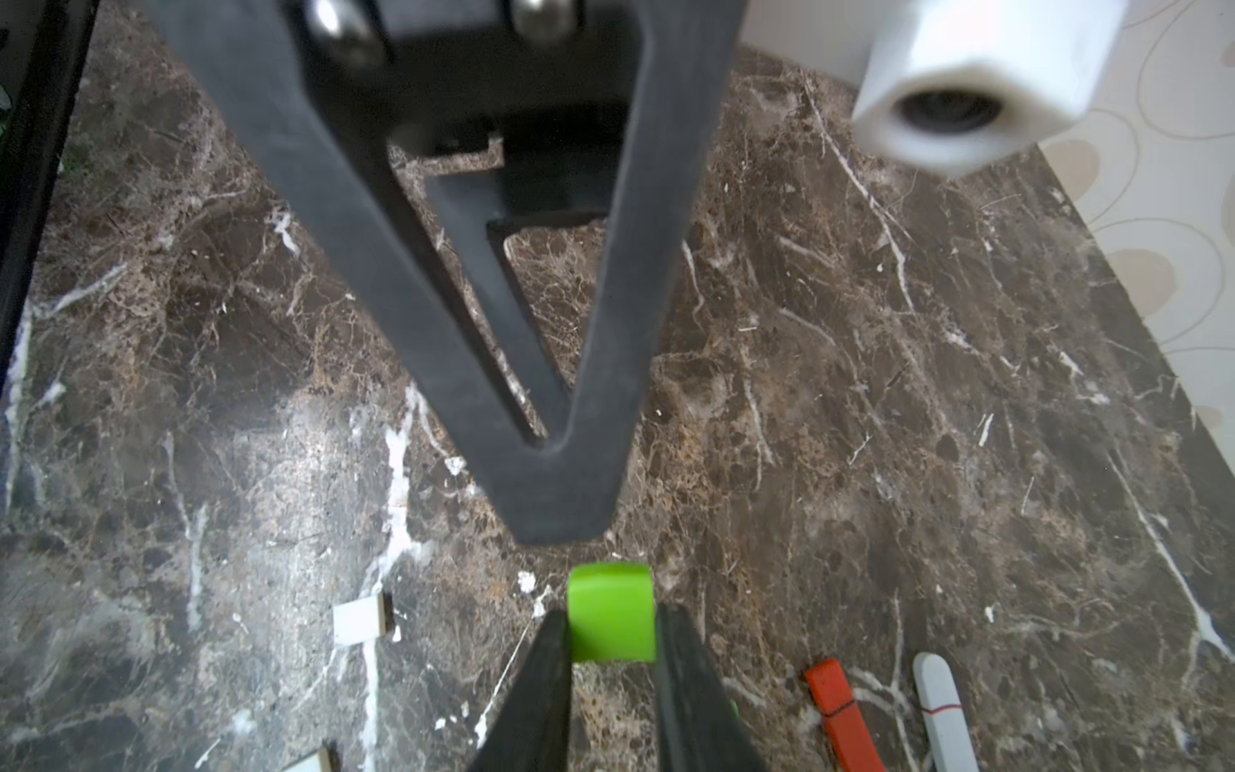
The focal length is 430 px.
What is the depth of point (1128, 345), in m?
0.33
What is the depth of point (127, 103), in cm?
25.0
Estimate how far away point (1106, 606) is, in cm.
25.3
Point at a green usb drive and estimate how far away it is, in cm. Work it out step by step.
Pixel: (610, 612)
Edges: (568, 614), (655, 611)
Apparent size = sqrt((655 - 568)**2 + (614 - 611)**2) = 87 px
True size ~ 1.8 cm
Distance = focal length * true size / apparent size = 430 * 1.8 / 87 = 8.9 cm
